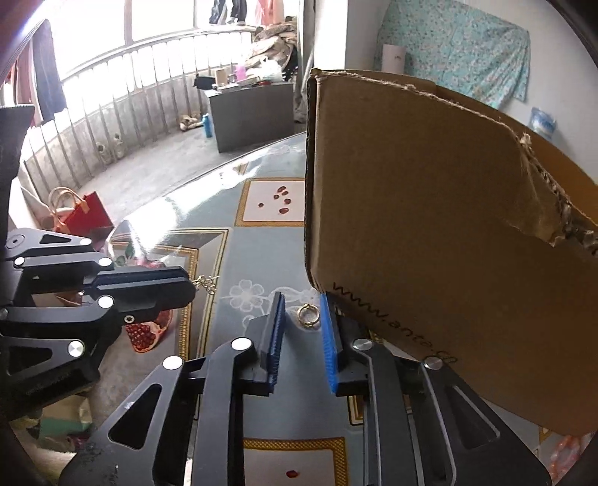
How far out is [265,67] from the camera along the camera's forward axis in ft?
4.269

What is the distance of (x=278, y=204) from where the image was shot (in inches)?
7.73

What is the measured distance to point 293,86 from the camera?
4.028 ft

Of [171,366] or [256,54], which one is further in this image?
[256,54]

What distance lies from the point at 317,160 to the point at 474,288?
2.69 inches

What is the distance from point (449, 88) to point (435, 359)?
2.152 m

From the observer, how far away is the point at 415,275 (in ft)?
0.246

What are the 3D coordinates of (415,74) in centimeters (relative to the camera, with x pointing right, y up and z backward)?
(93.6, 146.8, -139.6)

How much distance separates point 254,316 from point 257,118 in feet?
4.863

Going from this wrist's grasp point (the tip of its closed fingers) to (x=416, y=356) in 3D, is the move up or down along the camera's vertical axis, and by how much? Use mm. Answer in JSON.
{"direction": "down", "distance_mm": 24}

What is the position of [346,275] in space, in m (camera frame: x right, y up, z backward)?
(0.019, -0.013, -0.104)

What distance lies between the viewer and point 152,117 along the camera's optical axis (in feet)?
5.166

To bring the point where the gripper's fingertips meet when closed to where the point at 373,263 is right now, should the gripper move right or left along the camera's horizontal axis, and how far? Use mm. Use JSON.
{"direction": "right", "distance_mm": 25}

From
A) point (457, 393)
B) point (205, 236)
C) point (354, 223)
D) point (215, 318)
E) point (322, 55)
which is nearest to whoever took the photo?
point (457, 393)

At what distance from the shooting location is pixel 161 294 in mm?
97

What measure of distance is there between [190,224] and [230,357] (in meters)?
0.144

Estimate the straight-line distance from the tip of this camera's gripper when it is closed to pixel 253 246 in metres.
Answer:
0.063

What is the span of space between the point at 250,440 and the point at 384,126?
0.135 metres

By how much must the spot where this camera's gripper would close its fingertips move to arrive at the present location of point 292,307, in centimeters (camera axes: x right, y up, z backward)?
(-0.9, 0.0, -0.2)

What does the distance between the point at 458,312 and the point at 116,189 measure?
5.795ft

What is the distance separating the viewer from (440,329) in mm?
81

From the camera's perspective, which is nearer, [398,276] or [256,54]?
[398,276]

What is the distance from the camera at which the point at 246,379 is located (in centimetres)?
6.3

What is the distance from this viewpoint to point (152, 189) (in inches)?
43.27

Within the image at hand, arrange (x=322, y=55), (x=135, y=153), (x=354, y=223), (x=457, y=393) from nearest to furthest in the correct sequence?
(x=457, y=393) → (x=354, y=223) → (x=322, y=55) → (x=135, y=153)

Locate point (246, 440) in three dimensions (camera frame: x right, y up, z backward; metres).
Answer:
(-0.028, -0.094, -0.079)

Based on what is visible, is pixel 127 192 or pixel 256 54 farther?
pixel 256 54
